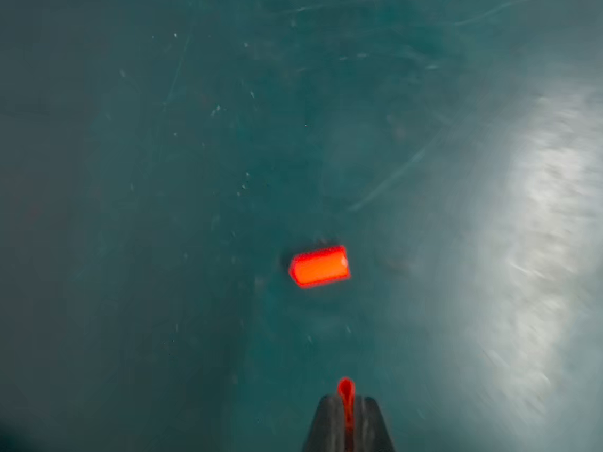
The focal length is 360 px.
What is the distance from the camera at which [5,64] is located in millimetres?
155

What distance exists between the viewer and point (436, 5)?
13.6cm

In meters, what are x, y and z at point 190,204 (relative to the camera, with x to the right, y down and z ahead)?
(-0.043, -0.008, 0.153)

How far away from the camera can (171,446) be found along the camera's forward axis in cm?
16.3

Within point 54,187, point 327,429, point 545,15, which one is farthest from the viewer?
point 54,187

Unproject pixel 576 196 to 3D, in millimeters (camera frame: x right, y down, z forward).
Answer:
(117, -12, 136)

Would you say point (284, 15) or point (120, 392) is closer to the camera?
point (284, 15)

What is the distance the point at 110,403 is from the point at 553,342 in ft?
0.62

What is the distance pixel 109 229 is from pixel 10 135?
50mm

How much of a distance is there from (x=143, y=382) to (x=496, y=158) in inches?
6.72

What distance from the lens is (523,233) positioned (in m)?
0.14

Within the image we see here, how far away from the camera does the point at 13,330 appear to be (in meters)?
0.16

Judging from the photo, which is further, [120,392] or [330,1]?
[120,392]

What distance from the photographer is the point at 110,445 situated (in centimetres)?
16.5

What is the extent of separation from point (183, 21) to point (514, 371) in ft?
0.63

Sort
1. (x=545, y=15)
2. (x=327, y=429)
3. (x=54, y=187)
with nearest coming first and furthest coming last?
(x=327, y=429)
(x=545, y=15)
(x=54, y=187)

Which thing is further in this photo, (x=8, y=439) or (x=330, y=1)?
(x=8, y=439)

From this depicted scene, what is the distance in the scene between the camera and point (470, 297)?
0.14 meters

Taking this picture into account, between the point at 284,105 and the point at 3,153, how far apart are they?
0.11 m

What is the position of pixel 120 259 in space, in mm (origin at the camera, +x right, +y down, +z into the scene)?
(-71, 12, 157)

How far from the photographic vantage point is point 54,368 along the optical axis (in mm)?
164

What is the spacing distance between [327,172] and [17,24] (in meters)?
0.13

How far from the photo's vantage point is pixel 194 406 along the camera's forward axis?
0.526ft
